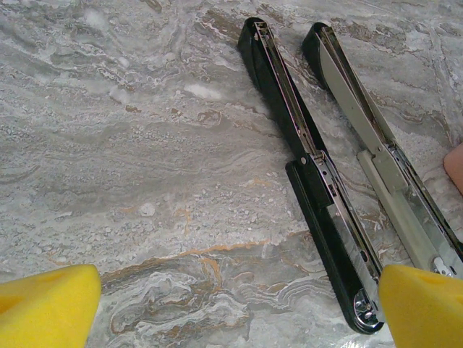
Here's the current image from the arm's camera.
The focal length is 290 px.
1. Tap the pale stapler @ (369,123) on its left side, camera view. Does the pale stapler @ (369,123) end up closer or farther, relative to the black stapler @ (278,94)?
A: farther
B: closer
A
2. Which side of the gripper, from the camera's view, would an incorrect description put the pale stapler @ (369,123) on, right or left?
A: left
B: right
A
